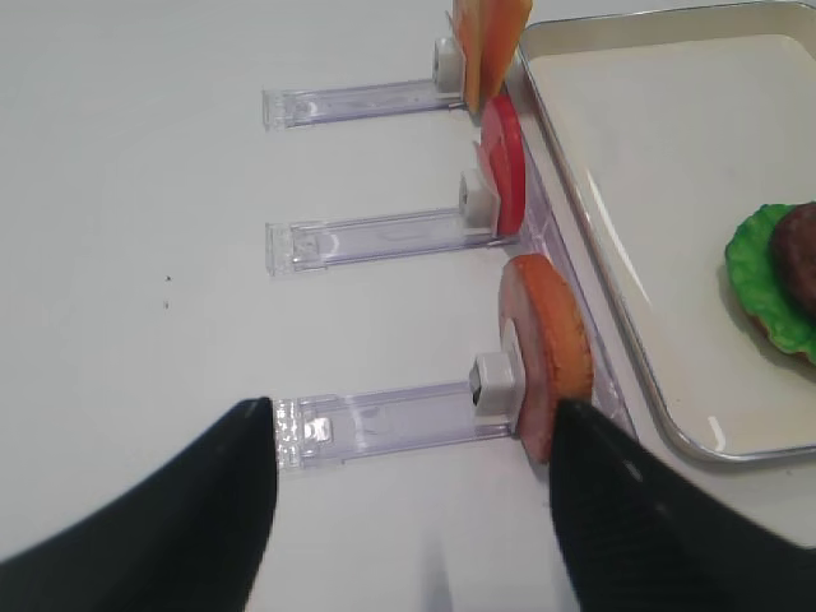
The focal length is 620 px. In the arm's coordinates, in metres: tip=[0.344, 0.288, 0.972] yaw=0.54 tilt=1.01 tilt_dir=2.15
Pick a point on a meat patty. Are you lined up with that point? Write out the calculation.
Meat patty: at (794, 232)
Spot straight below the gripper: (435, 604)
Error right in the image ≈ 0.205 m
Error up in the image ≈ 0.176 m
Image right, in the arm's axes = (cos(yaw), sin(yaw)) = (cos(0.54), sin(0.54)) = (0.858, 0.514)
Image up, in the arm's axes = (-sin(yaw), cos(yaw)) = (-0.514, 0.858)
Move = error right × image right + error up × image up = 0.205 × (0.858, 0.514) + 0.176 × (-0.514, 0.858) = (0.085, 0.256) m
New position = tip + move = (0.344, 0.288) + (0.085, 0.256) = (0.429, 0.544) m
Distance to move = √(0.085² + 0.256²) = 0.270 m
Lined up (within 0.02 m)? 0.270 ≥ 0.02, so no
